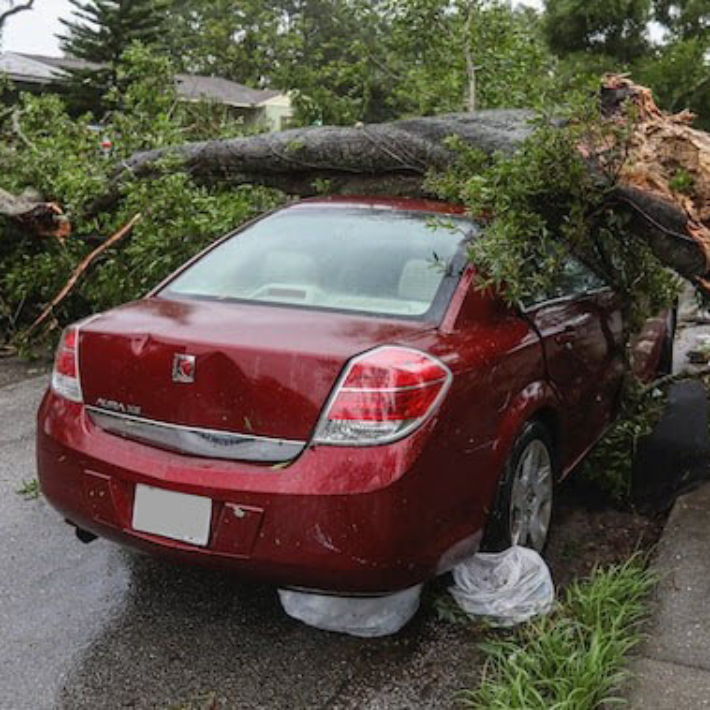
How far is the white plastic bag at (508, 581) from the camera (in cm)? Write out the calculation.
Opposite edges: (448, 586), (554, 586)
Physical size ≈ 35.1 cm
Size in the image = 554 − 448 = 106 px
Focal length ≈ 880 px
Distance = focal length × physical size / size in the image = 880 × 35.1 / 106 = 291.4 cm
